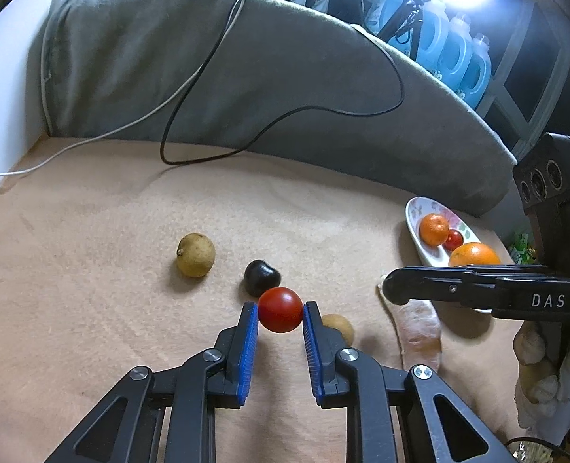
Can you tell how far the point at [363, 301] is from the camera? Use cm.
18.5 cm
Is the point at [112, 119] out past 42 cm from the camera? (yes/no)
no
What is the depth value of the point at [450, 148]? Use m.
0.310 m
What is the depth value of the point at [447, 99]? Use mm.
249 mm
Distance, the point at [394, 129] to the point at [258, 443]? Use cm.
35.5 cm
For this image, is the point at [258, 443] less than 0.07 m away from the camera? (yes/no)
no
